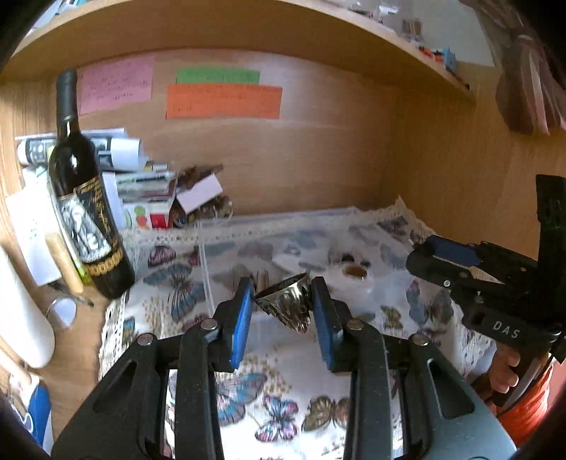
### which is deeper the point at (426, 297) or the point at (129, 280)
the point at (426, 297)

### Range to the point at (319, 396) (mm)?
161 mm

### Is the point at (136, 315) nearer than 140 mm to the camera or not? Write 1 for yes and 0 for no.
0

